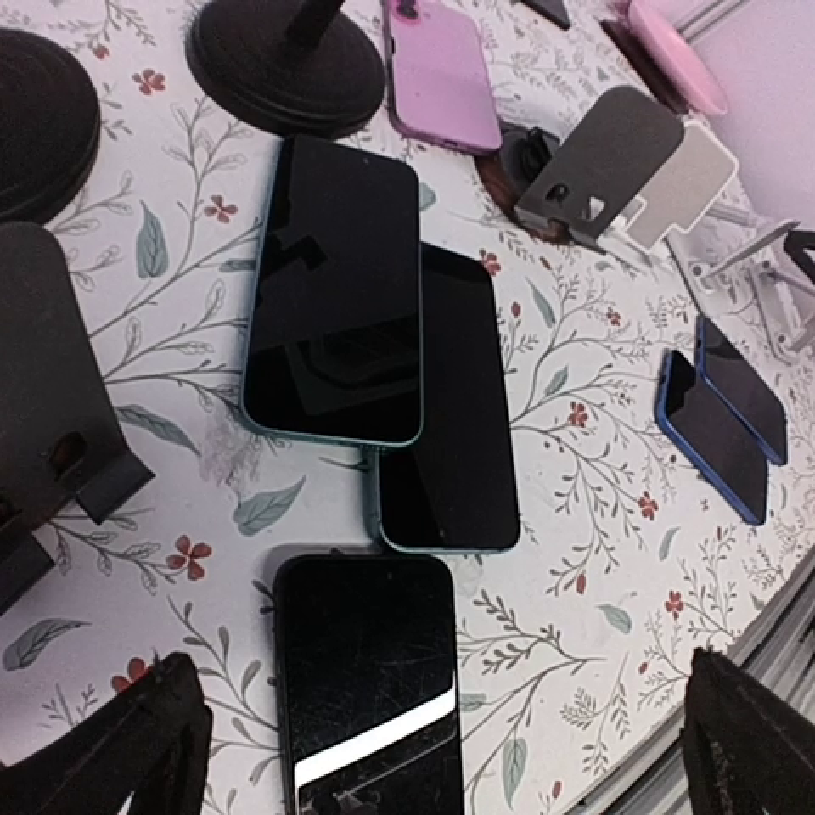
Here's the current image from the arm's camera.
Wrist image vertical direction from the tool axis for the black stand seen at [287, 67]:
up
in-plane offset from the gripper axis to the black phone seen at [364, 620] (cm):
2.9 left and 6.8 down
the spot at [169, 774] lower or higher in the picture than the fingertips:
lower
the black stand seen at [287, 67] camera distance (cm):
24.6
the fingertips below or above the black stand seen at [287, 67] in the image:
below
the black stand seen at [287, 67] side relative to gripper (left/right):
left
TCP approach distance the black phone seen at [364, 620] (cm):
8.0
